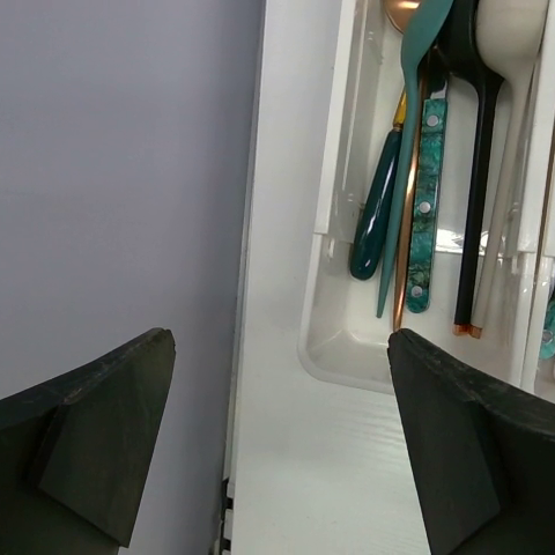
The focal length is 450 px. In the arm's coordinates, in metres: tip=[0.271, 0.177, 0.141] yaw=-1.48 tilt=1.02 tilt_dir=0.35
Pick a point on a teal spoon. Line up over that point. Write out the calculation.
Teal spoon: pixel (427, 20)
Going straight down, the gripper lands at: (369, 326)
Offset right in the image ≈ 0.043 m
Offset up in the image ≈ 0.149 m
Image right, in the arm's axes = (cos(yaw), sin(yaw)) = (cos(-1.48), sin(-1.48)) = (0.091, -0.996)
Image up, in the arm's axes = (-sin(yaw), cos(yaw)) = (0.996, 0.091)
Move = offset right × image right + offset up × image up = 0.043 × (0.091, -0.996) + 0.149 × (0.996, 0.091) = (0.152, -0.029) m
New position = tip + move = (0.271, 0.177) + (0.152, -0.029) = (0.423, 0.148) m
Length of the move = √(0.152² + (-0.029)²) = 0.155 m
Lined up before moving (within 0.02 m)? 0.155 ≥ 0.02, so no
